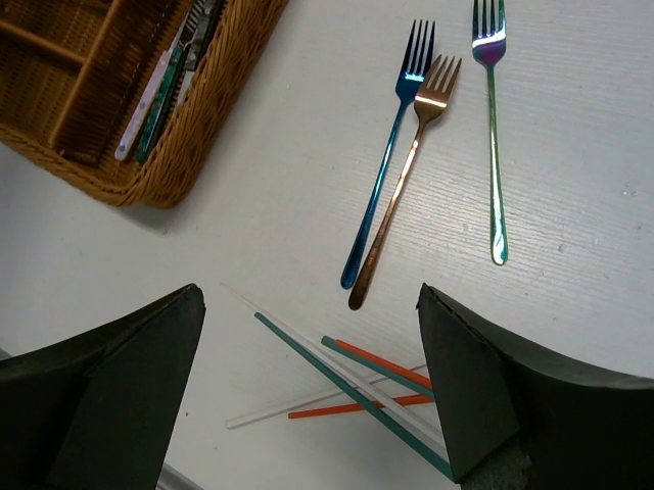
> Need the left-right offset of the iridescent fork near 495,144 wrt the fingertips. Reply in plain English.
Looks like 0.128m to the right.
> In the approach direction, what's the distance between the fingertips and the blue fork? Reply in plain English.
About 0.168m.
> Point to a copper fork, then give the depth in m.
399,193, 0.310m
